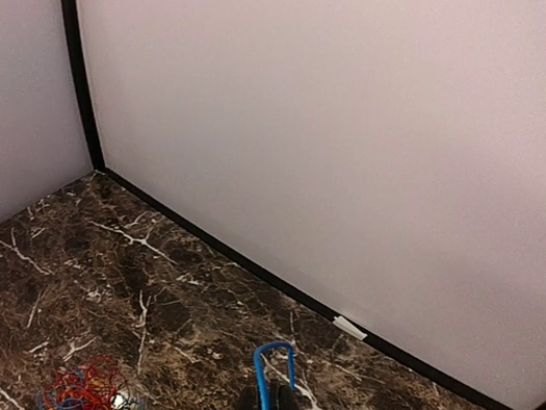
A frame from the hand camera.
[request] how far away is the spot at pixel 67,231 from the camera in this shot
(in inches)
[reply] 28.2 in
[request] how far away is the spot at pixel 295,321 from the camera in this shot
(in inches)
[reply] 22.6 in
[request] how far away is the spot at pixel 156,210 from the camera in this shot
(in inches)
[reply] 31.0 in
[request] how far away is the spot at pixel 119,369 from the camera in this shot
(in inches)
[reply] 18.6 in
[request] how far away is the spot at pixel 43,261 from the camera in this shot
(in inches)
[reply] 25.0 in
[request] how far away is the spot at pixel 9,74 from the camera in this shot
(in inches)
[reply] 25.7 in
